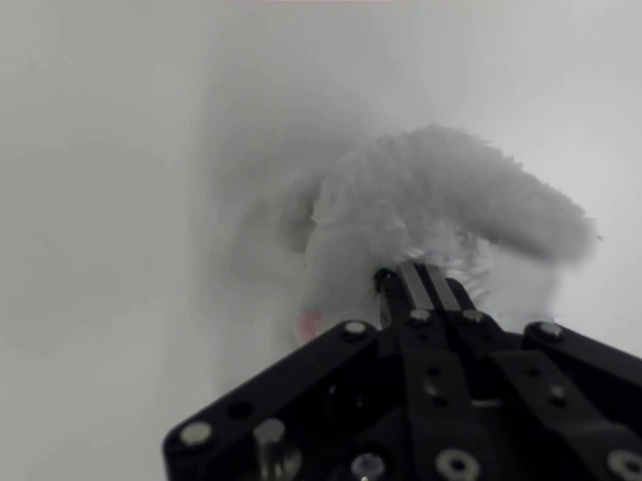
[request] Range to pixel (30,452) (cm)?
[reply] 25.0cm or so.
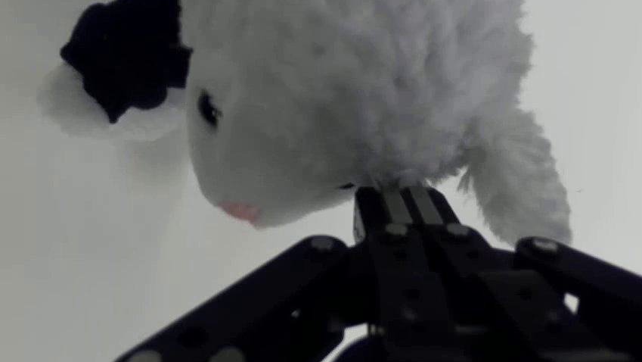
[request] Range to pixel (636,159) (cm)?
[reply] 69.2cm or so.
